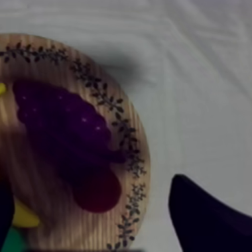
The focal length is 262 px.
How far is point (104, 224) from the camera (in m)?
0.272
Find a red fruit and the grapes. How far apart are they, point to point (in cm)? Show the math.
Red fruit: at (97, 188), depth ≈ 24.7 cm
Grapes: at (60, 128), depth ≈ 22.8 cm
Offset in the image plane ≈ 6.7 cm
Depth offset = 24.7 - 22.8 = 1.9 cm
Total distance = √(offset in the image plane² + depth offset²) = √(6.7² + 1.9²) = 7.0 cm
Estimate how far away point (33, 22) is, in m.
0.265
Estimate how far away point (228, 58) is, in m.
0.336
